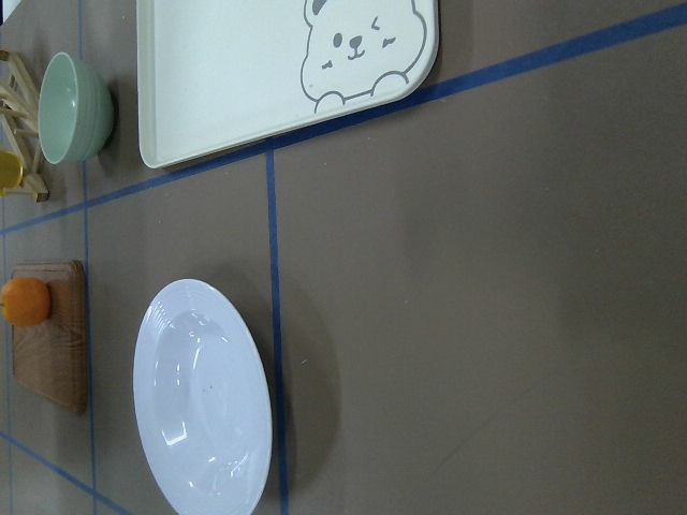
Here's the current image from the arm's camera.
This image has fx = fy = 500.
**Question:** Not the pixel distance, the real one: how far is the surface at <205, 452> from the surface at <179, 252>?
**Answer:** 20.1 centimeters.

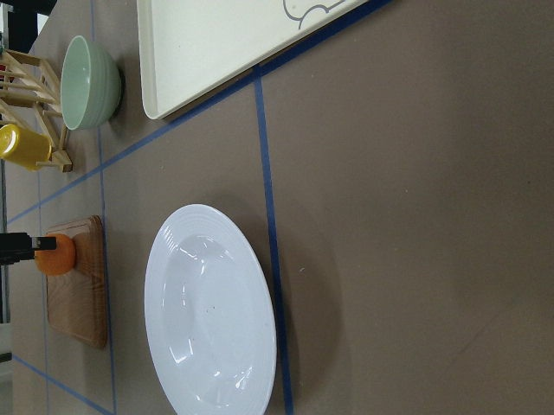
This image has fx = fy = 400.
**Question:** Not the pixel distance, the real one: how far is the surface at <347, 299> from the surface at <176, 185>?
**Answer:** 26.8 centimeters.

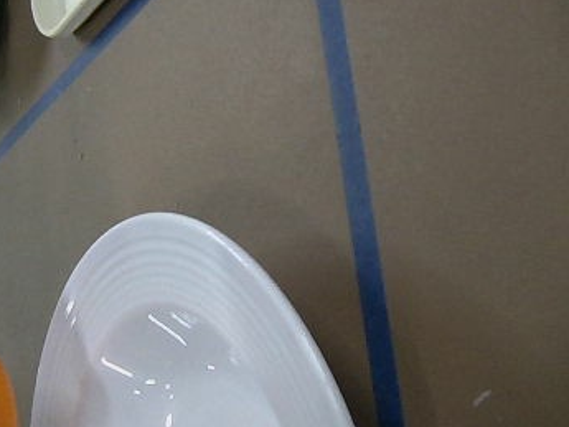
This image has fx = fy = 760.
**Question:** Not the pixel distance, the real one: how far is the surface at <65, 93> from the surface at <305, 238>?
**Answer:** 21.6 centimeters.

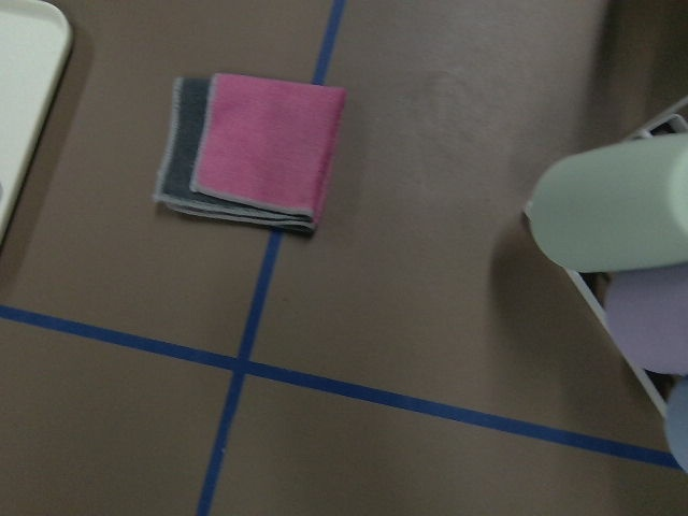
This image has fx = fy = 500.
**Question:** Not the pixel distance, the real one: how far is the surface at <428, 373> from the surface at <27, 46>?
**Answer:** 43.4 centimeters.

